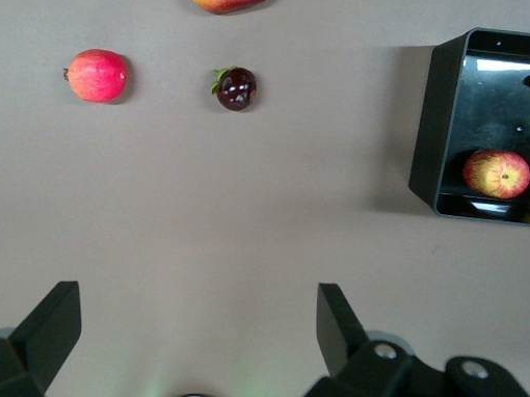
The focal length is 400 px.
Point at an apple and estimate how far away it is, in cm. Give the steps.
Pixel: (498, 173)
Edges: (496, 150), (496, 199)
Apparent size = 199 − 150 = 49 px
Real size ≈ 6.8 cm
Distance = focal length × real size / apparent size = 400 × 6.8 / 49 = 55.5 cm
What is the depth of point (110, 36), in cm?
59.9
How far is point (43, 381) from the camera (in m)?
0.130
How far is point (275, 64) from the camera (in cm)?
59.9
